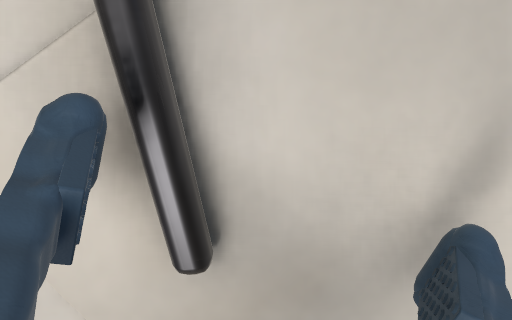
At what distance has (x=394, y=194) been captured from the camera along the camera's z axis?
0.16 meters

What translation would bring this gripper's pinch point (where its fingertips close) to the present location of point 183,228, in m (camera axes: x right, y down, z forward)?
(-0.029, 0.011, 0.018)

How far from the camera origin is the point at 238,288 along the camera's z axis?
0.18 meters

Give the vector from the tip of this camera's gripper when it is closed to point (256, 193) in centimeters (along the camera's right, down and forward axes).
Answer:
(-0.4, 0.0, 2.7)

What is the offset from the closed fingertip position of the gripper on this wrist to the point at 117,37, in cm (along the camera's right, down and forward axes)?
(-4.3, -4.6, -1.1)

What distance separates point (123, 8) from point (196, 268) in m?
0.09

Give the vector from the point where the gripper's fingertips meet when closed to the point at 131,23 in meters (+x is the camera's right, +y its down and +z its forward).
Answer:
(-0.038, -0.049, -0.012)

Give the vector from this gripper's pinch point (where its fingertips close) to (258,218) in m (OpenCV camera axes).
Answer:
(-0.004, 0.010, 0.032)

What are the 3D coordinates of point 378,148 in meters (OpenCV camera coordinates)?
(0.041, -0.004, 0.150)

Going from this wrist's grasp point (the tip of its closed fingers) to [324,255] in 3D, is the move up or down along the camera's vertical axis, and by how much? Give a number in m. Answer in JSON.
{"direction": "down", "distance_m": 0.025}

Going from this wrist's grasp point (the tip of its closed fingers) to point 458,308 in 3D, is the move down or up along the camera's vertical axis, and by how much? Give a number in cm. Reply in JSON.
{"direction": "down", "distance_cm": 2.2}

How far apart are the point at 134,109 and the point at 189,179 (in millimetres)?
29

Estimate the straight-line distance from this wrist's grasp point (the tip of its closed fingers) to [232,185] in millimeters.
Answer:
29

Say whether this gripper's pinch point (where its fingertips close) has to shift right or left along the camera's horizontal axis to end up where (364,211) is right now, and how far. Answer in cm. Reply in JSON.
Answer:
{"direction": "right", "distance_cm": 3.4}

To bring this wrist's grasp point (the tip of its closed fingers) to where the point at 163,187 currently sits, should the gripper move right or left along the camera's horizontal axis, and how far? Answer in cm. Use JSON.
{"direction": "left", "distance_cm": 3.4}

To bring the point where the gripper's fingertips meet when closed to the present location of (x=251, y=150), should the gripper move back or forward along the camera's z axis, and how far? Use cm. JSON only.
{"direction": "forward", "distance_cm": 1.9}

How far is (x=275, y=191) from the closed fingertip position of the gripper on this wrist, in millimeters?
26

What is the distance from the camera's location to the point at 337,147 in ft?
0.50

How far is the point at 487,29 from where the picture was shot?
13.0 centimetres
